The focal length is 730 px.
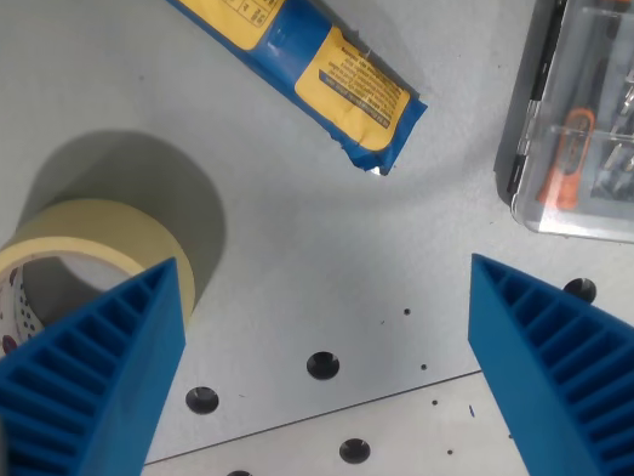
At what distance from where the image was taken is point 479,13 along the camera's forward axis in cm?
32.7

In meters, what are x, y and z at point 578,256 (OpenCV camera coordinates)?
(0.133, 0.010, 0.372)

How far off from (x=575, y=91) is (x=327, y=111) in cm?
10.9

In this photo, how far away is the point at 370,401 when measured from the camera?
15.91 inches

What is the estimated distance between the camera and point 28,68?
0.334 m

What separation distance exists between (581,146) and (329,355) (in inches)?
6.48

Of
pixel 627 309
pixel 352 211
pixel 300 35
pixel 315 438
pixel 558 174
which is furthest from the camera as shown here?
pixel 315 438

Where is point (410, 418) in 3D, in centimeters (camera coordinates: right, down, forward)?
(5.2, 10.1, 40.6)

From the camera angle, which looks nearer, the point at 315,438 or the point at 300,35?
the point at 300,35

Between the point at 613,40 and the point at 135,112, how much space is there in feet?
0.698

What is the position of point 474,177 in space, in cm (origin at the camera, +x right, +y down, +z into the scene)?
(7.6, -2.9, 35.5)

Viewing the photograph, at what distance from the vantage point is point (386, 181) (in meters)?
0.355

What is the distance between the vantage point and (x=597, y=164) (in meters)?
0.334

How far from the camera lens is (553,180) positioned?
1.109 feet

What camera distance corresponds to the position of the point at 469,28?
0.330 metres

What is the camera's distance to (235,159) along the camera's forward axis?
351 mm

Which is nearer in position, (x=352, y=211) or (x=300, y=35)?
(x=300, y=35)

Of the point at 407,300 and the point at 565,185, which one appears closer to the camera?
the point at 565,185

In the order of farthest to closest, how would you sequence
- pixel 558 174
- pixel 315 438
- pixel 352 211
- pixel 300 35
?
pixel 315 438 → pixel 352 211 → pixel 558 174 → pixel 300 35

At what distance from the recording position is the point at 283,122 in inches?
13.55

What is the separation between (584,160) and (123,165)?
21.4 centimetres

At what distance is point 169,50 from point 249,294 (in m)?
0.125

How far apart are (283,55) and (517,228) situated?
147mm
